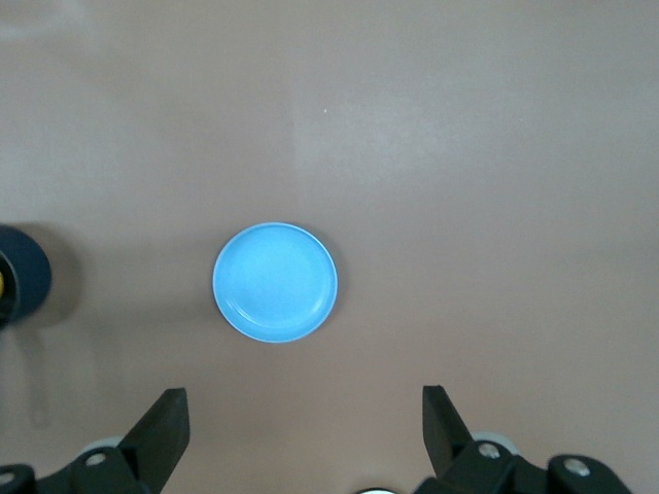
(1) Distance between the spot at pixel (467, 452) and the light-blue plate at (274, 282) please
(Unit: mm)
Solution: 568 mm
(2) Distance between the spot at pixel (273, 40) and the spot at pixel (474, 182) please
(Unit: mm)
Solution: 386 mm
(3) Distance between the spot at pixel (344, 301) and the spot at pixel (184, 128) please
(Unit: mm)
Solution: 378 mm
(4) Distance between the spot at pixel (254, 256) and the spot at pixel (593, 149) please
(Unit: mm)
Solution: 583 mm
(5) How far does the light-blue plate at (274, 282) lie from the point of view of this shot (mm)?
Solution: 658 mm
